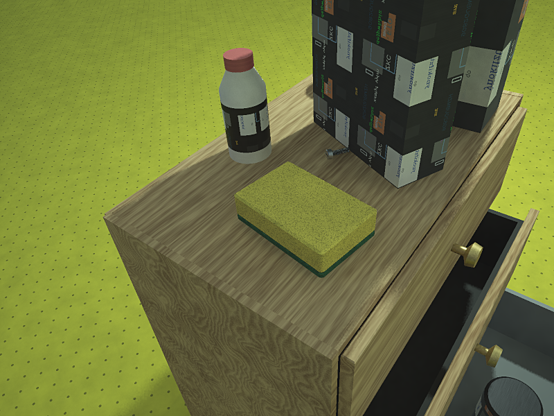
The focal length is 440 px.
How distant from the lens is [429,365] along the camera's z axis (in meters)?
0.61

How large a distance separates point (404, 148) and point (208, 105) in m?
1.57

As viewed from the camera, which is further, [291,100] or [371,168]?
[291,100]

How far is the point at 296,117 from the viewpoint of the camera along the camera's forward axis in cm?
57.1

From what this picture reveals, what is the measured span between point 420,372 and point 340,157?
32.7cm

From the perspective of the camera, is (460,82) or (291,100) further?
(291,100)

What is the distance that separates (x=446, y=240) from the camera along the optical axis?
17.33 inches

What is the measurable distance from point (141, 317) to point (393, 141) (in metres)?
0.86

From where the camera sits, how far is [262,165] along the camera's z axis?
1.628ft

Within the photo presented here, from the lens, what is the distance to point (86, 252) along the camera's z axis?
4.146ft

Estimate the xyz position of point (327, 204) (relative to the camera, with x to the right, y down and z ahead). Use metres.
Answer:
(0.044, -0.003, 0.391)

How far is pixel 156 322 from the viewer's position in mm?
546

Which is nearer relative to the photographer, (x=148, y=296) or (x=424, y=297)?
(x=424, y=297)

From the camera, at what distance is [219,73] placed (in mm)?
2112

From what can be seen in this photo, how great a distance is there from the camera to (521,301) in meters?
0.74

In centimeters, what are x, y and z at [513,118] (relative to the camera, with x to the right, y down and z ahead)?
(29.6, -11.2, 55.3)

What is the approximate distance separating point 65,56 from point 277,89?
128.8cm
